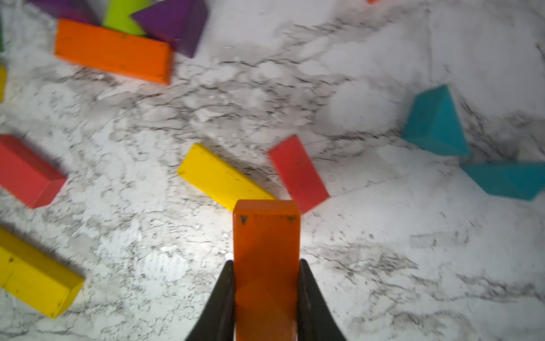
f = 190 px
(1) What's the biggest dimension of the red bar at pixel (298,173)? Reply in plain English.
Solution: I'd put the red bar at pixel (298,173) at 0.060m.
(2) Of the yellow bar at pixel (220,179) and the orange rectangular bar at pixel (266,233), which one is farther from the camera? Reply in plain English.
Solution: The yellow bar, it's more distant.
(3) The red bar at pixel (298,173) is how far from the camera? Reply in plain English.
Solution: Roughly 0.164m from the viewpoint.
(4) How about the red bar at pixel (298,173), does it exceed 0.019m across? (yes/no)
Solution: yes
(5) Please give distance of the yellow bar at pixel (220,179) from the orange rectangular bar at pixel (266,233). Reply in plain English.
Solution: Estimated: 0.095m.
